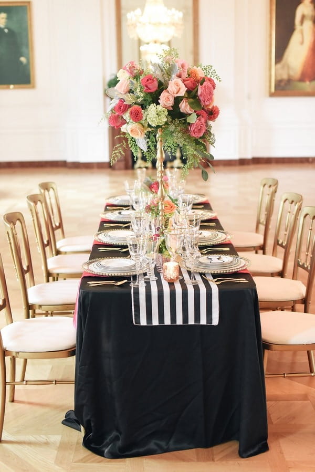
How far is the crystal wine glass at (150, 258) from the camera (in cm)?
274.0
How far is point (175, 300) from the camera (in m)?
2.547
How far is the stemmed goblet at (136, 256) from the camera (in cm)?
273.6
